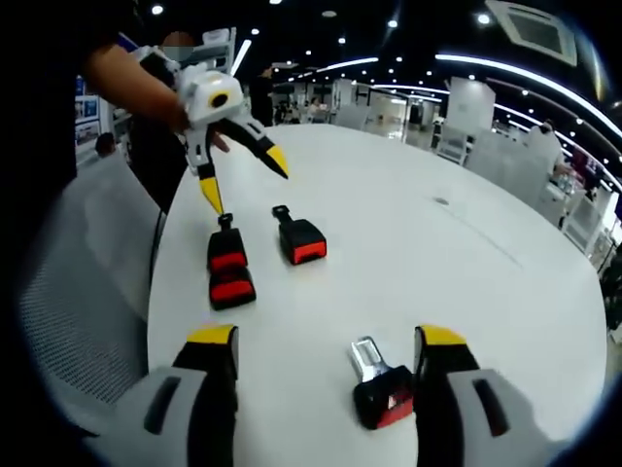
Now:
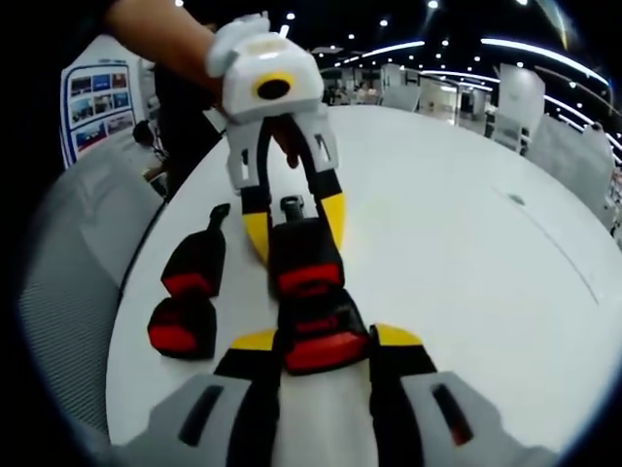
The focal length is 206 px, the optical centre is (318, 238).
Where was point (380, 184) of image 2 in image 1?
[336, 197]
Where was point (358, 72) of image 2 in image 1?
[310, 87]
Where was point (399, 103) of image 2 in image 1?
[349, 118]
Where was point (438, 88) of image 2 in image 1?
[388, 101]
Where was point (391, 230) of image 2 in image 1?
[346, 225]
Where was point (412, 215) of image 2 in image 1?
[359, 216]
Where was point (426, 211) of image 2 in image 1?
[368, 213]
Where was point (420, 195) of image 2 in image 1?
[364, 203]
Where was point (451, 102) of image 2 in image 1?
[400, 114]
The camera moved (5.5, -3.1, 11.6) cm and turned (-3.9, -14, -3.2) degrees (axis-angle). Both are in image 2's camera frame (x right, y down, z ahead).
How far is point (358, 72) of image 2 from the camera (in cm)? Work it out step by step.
In image 1: (310, 87)
Lens distortion: too large to triangulate
Depth by eye ≈ 453.9 cm
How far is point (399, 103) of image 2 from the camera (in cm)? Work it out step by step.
In image 1: (349, 118)
Lens distortion: too large to triangulate
Depth by eye ≈ 124.1 cm
